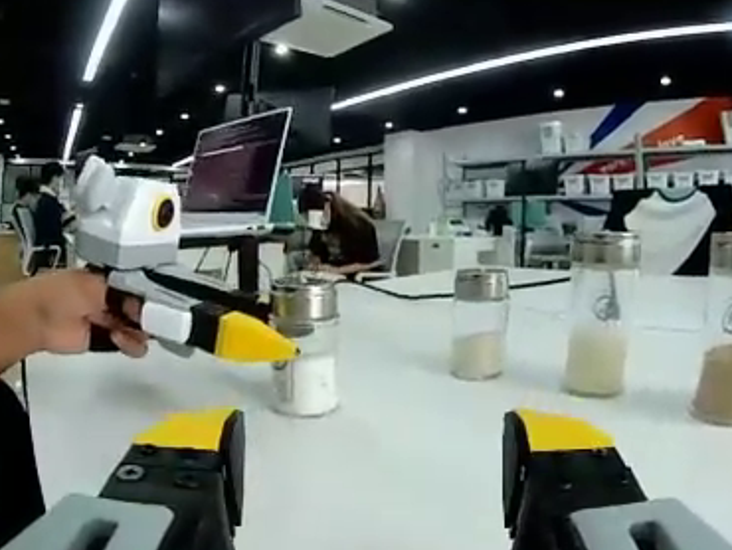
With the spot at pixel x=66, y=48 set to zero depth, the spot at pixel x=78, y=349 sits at -2.92 meters.
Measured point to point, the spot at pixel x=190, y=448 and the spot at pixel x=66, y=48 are 5.10 meters apart.
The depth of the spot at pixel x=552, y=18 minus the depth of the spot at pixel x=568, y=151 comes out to -1.45 meters.
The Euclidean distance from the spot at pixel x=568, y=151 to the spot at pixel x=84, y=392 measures 5.43 meters.
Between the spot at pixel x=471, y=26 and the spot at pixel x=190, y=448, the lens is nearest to the spot at pixel x=190, y=448.
